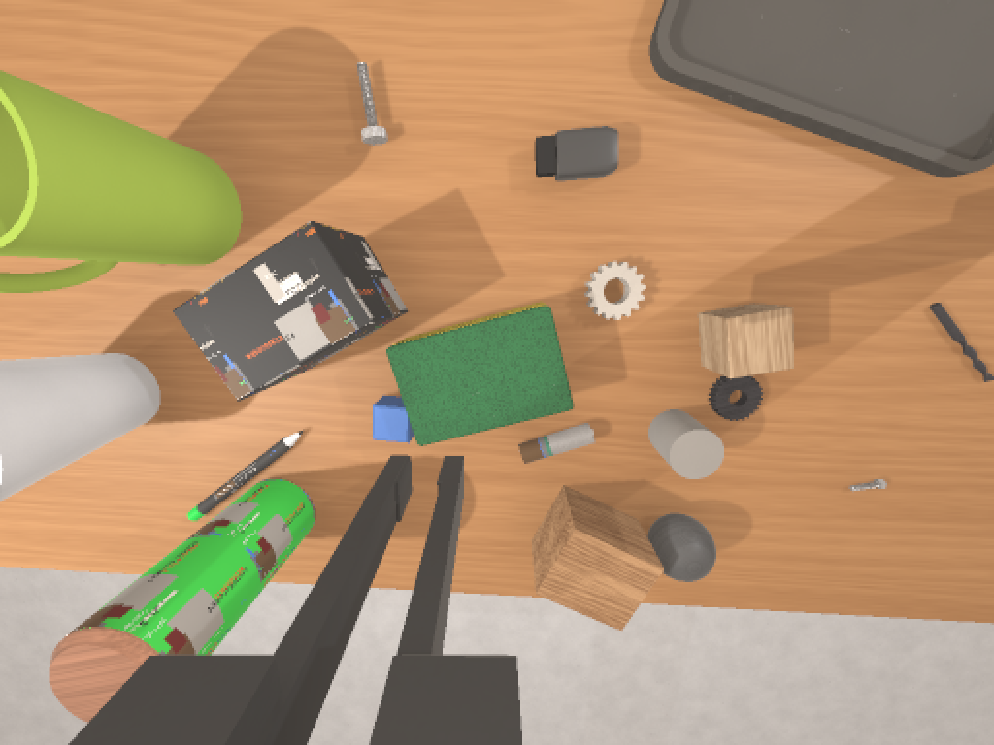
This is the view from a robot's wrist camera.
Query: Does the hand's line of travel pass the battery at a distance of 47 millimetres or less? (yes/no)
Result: no
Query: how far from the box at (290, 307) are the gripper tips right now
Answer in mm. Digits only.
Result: 128
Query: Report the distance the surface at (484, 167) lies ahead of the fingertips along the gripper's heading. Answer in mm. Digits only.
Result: 153
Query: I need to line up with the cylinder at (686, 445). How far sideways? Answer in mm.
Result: right 135
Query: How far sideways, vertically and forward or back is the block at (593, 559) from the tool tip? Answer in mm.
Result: right 79, then down 110, then forward 101
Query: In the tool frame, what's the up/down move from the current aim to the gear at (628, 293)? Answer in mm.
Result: up 47
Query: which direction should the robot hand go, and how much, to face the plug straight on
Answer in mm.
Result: right 66, then up 124
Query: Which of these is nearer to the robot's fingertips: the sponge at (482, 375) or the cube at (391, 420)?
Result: sponge
